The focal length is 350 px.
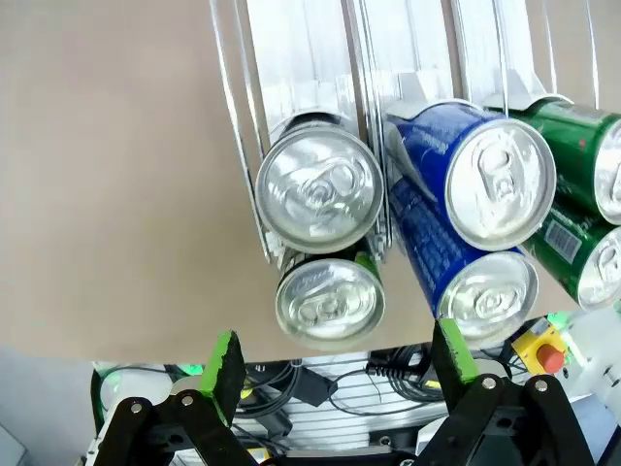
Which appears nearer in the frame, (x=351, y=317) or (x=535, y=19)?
(x=351, y=317)

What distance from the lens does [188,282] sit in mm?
305

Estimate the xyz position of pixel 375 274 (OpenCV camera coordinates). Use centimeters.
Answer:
(2.9, 1.7, 15.7)

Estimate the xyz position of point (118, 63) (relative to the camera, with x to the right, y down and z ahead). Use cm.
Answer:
(-15.1, -13.7, 22.4)

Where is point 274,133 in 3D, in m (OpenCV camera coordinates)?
(-0.026, -0.074, 0.241)

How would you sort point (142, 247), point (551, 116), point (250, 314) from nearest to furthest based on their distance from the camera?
point (551, 116) → point (142, 247) → point (250, 314)

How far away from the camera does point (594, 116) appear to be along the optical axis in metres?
0.120

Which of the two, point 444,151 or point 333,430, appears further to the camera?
point 333,430

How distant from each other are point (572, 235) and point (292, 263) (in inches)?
5.73

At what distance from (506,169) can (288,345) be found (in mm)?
270

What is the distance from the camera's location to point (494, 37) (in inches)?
8.15

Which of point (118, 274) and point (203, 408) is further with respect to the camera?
point (118, 274)

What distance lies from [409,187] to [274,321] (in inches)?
7.10

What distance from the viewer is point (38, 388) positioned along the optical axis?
1.785 meters

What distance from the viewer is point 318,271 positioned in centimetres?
15.5

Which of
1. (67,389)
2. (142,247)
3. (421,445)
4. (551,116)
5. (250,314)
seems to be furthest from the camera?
(67,389)

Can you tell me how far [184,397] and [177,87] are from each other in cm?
22.1

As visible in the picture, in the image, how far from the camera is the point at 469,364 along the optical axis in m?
0.102

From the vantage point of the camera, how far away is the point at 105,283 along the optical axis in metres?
0.309

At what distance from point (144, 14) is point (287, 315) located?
24.2cm

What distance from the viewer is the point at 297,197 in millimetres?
139

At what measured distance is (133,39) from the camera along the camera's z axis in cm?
21.7

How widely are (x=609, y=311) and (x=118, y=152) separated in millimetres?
750
